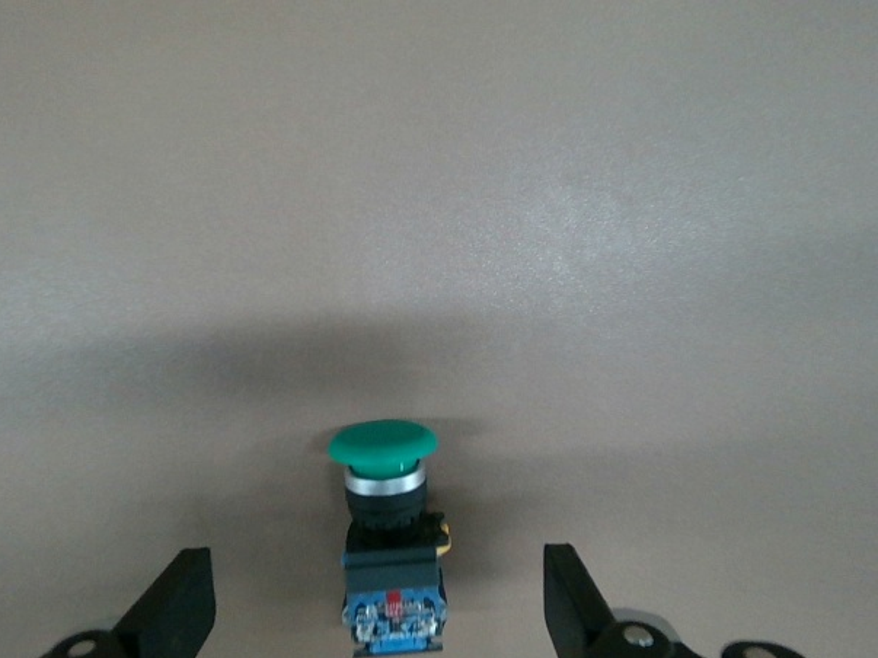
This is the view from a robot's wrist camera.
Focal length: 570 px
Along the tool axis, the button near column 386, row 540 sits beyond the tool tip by 3.6 cm.
